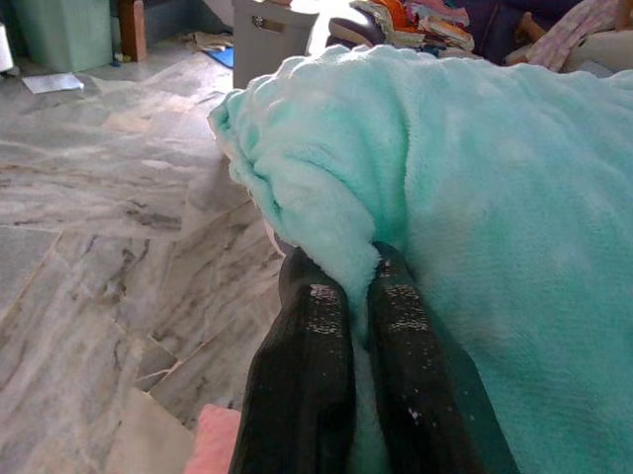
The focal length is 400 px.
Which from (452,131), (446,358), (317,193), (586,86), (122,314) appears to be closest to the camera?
(446,358)

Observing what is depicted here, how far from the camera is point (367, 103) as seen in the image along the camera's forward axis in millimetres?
109

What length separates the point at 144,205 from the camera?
1315mm

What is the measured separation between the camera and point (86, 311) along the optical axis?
0.99 m

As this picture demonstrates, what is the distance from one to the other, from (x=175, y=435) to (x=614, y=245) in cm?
91.4

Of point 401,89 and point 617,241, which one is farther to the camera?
point 401,89

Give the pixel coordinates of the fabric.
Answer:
(446,188)

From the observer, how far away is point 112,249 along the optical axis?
1150mm

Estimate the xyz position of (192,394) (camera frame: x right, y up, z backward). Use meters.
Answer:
(-0.282, -0.353, -0.889)

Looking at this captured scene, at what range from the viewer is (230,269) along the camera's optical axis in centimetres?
118.8

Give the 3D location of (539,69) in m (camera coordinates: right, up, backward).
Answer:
(0.075, 0.057, -0.136)

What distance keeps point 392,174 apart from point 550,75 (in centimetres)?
7.9

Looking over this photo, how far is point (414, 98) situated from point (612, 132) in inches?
2.54

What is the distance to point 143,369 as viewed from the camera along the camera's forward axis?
0.91m

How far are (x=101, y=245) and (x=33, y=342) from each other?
327 mm

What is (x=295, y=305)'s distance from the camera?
0.07m

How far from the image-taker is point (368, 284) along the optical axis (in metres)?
0.07

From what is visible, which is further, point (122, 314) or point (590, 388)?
point (122, 314)
